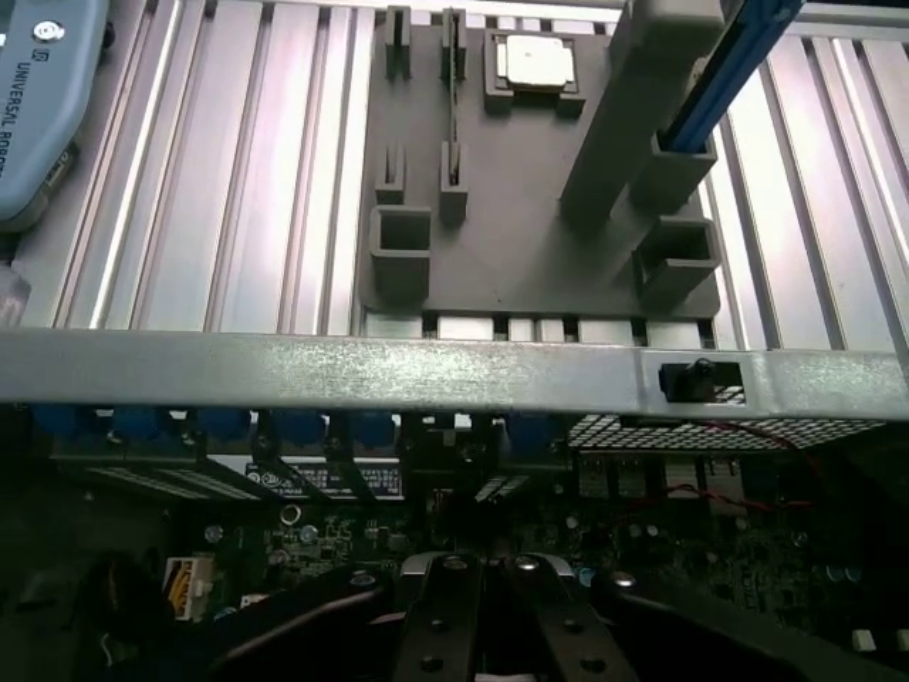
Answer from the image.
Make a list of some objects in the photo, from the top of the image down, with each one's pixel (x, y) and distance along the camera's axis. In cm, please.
1. silver cpu chip: [526, 61]; 36.0 cm
2. green circuit board: [256, 554]; 24.5 cm
3. green circuit board: [800, 569]; 25.6 cm

